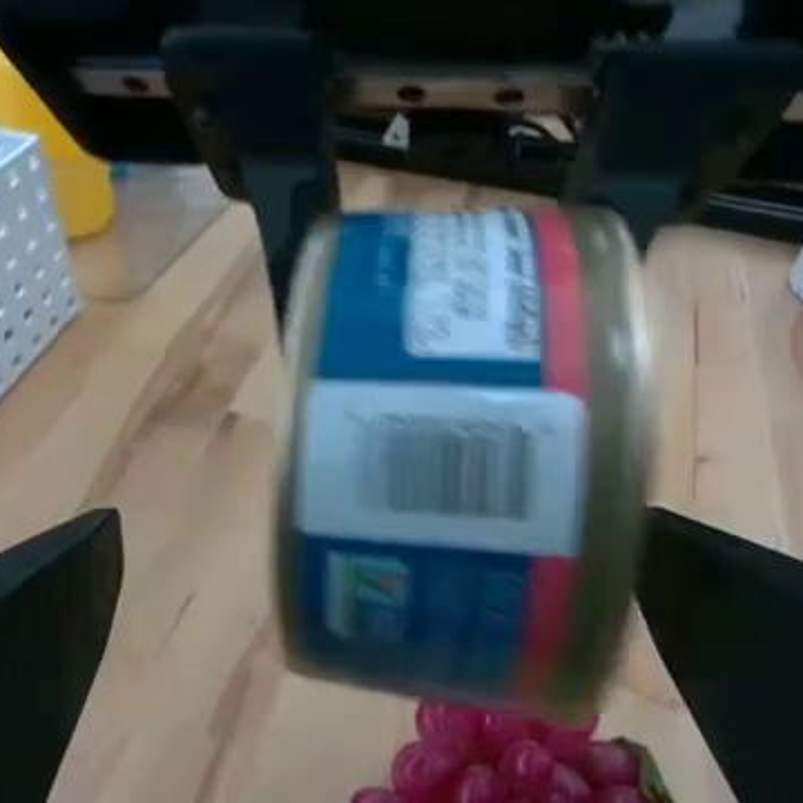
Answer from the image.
<question>my fingertips and the blue-and-red labelled food can: how far apart?
A. 2 inches
B. 1 inch</question>
<answer>B</answer>
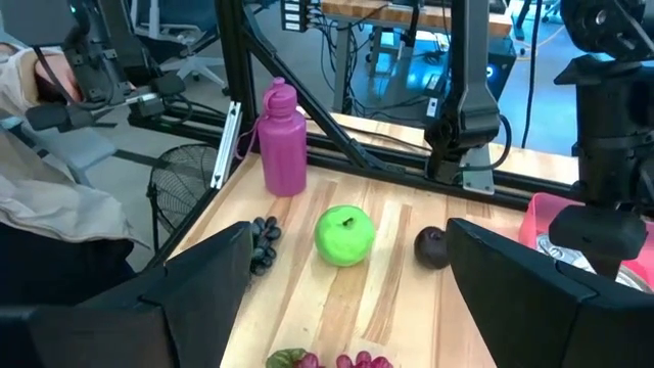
<question>my fingertips and the green apple: how far apart?
A. 13 inches
B. 3 inches
C. 26 inches
D. 6 inches</question>
<answer>A</answer>
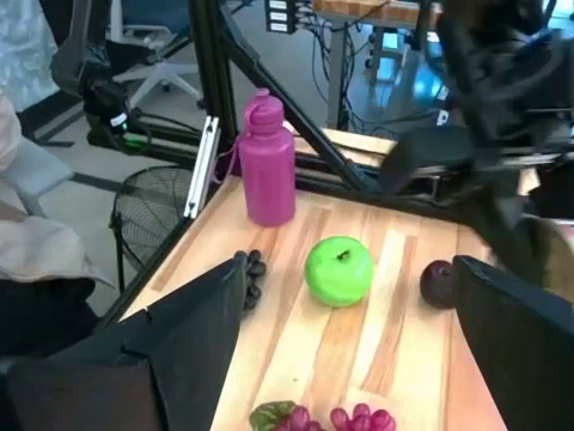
<question>my fingertips and the green apple: how far apart?
A. 23 inches
B. 13 inches</question>
<answer>B</answer>
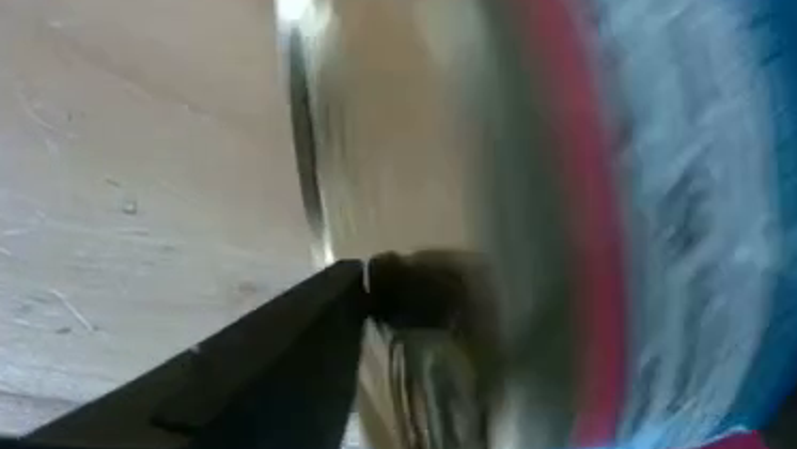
<question>my fingertips and the blue-and-red labelled food can: how far apart?</question>
<answer>2 inches</answer>
